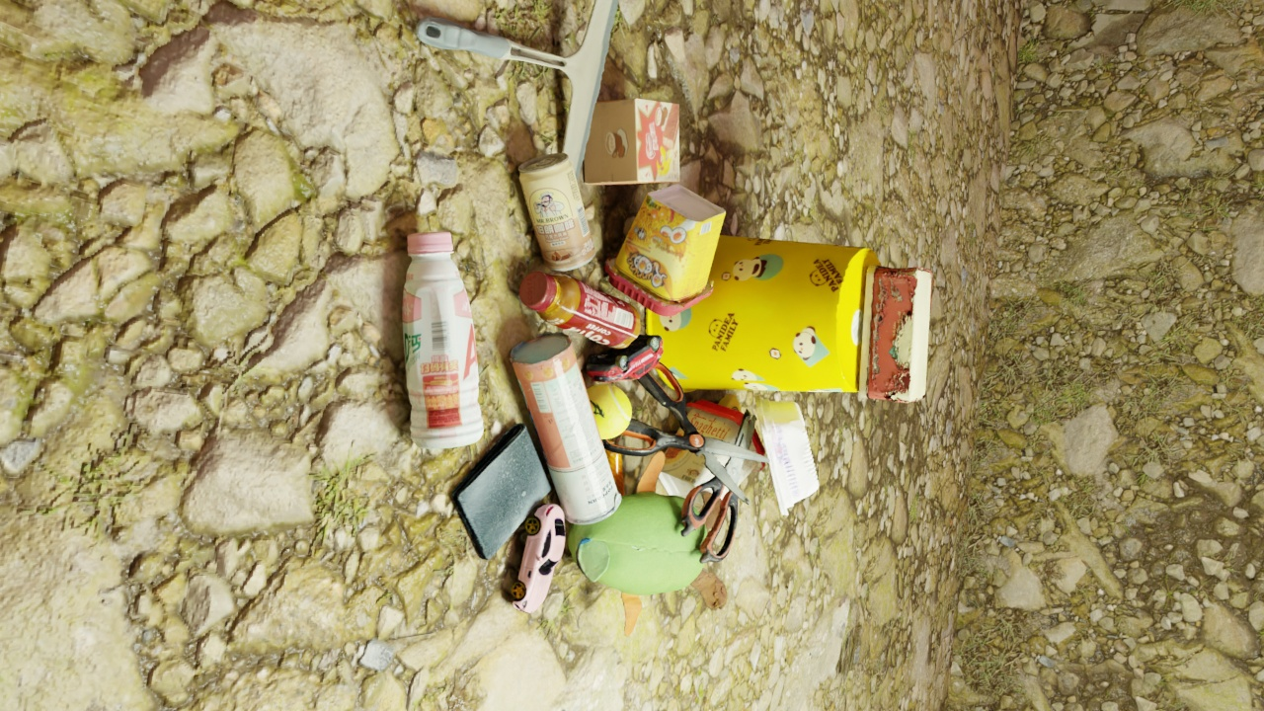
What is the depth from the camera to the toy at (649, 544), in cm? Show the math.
Opposite edges: (624, 613), (733, 516)
Actual size across the view ≈ 17.9 cm
Size in the image = sqrt((733 - 624)^2 + (613 - 516)^2) = 146 px
Focal length ≈ 910 px
Depth = focal length * actual size / size in the image = 910 * 17.9 / 146 = 111.6 cm
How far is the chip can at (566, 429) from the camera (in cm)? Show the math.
Opposite edges: (536, 337), (599, 521)
Actual size across the view ≈ 21.6 cm
Size in the image = sqrt((599 - 536)^2 + (521 - 337)^2) = 194 px
Depth = focal length * actual size / size in the image = 910 * 21.6 / 194 = 101.3 cm
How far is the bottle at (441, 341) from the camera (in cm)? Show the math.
Opposite edges: (429, 232), (448, 449)
Actual size across the view ≈ 20.2 cm
Size in the image = sqrt((448 - 429)^2 + (449 - 232)^2) = 218 px
Depth = focal length * actual size / size in the image = 910 * 20.2 / 218 = 84.3 cm
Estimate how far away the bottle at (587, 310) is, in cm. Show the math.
Opposite edges: (522, 279), (637, 337)
Actual size across the view ≈ 14.5 cm
Size in the image = sqrt((637 - 522)^2 + (337 - 279)^2) = 129 px
Depth = focal length * actual size / size in the image = 910 * 14.5 / 129 = 102.3 cm
